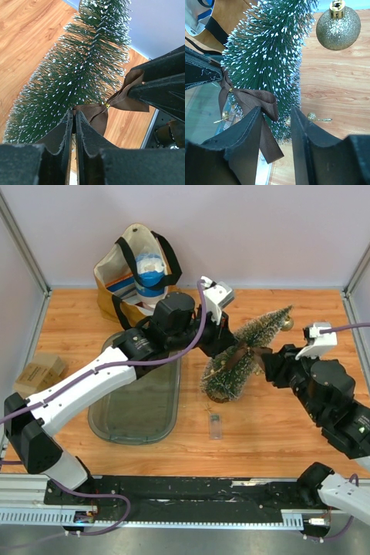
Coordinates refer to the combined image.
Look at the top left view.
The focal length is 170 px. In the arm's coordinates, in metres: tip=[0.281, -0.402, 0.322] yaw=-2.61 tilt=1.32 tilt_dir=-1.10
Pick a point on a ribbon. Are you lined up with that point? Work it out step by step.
Ribbon: at (96, 114)
Going straight down, the gripper lands at: (47, 148)
Offset right in the image ≈ 0.022 m
Offset up in the image ≈ 0.002 m
Image right, in the arm's axes = (cos(yaw), sin(yaw)) = (cos(-2.61), sin(-2.61)) = (-0.862, -0.507)
Image up, in the arm's axes = (-sin(yaw), cos(yaw)) = (0.507, -0.862)
Move = offset right × image right + offset up × image up = 0.022 × (-0.862, -0.507) + 0.002 × (0.507, -0.862) = (-0.018, -0.013) m
Target = tip + move = (0.281, -0.402) + (-0.018, -0.013) = (0.263, -0.415) m
Distance to move = √((-0.018)² + (-0.013)²) = 0.022 m
Lined up (within 0.02 m)? 0.022 ≥ 0.02, so no
